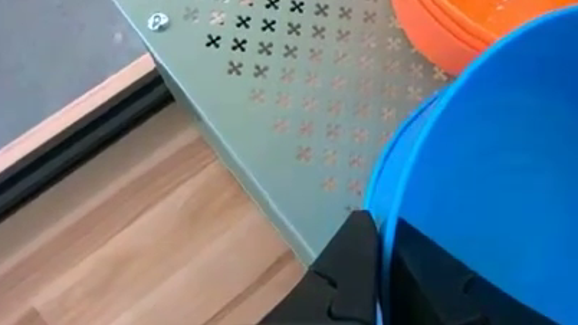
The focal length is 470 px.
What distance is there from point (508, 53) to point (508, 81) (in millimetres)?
14

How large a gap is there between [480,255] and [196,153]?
0.24 m

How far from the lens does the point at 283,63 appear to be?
213 mm

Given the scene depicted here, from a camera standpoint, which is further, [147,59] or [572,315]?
[147,59]

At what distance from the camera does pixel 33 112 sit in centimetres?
123.2

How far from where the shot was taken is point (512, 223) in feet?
0.45

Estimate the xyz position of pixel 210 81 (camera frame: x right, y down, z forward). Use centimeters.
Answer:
(-3.4, -3.6, 21.1)

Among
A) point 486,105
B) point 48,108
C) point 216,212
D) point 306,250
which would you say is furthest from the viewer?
point 48,108

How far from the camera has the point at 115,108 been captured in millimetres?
340

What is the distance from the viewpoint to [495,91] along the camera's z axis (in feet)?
0.41

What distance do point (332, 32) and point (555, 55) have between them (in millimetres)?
116

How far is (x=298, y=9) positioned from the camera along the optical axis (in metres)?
0.22

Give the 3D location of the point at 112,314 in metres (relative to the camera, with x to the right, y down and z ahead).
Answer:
(-0.114, 0.099, 0.320)

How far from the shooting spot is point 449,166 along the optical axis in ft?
0.43

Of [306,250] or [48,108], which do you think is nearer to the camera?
[306,250]

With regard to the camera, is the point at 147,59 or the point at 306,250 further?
the point at 147,59

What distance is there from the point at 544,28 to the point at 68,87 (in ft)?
4.30

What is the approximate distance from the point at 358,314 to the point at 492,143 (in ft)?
0.29

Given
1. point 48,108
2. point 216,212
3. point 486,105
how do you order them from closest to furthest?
point 486,105, point 216,212, point 48,108

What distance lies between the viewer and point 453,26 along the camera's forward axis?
0.524 ft

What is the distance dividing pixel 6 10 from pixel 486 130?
147.2 cm

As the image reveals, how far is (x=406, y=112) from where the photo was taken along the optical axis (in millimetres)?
208

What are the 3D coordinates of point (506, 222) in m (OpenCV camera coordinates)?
(0.067, 0.018, 0.137)
